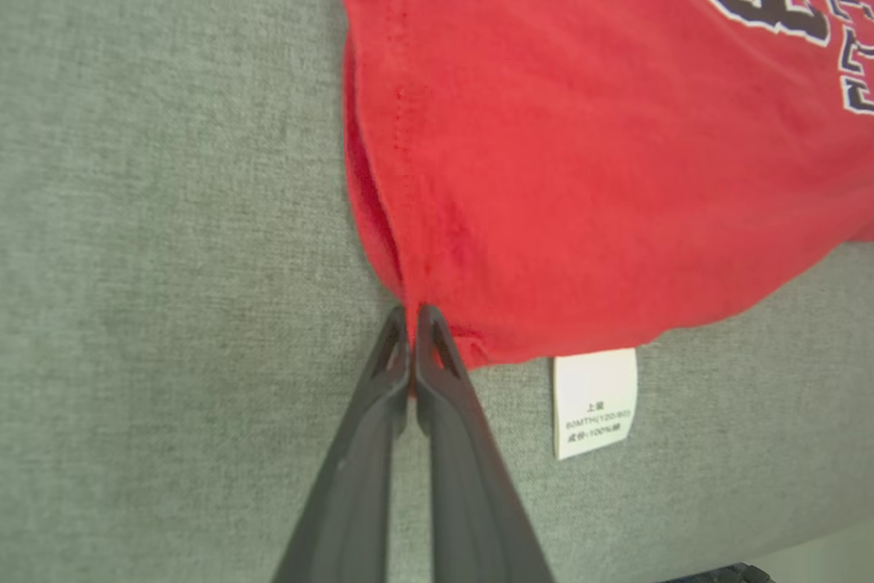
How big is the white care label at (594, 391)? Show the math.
Physical size ≈ 2.7 cm
Endpoints: (593, 354), (597, 449)
Size in the image = √((597 - 593)² + (449 - 354)²) = 95 px
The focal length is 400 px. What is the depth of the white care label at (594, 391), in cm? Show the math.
Distance = focal length × physical size / size in the image = 400 × 2.7 / 95 = 11.4 cm
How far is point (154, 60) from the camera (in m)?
0.087
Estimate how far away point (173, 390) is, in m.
0.085
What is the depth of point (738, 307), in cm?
13.1
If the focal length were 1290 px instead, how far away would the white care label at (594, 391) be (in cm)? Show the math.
Distance = focal length × physical size / size in the image = 1290 × 2.7 / 95 = 36.7 cm
